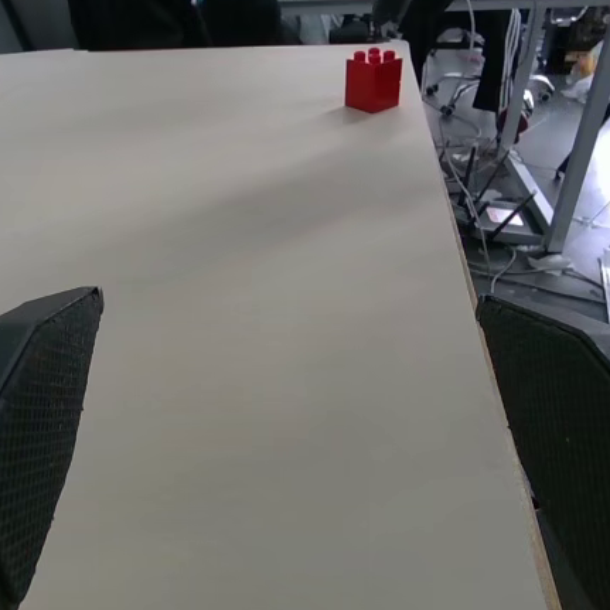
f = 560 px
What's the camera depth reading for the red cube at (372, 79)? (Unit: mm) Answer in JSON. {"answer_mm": 429}
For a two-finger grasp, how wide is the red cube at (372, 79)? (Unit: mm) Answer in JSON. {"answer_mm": 43}
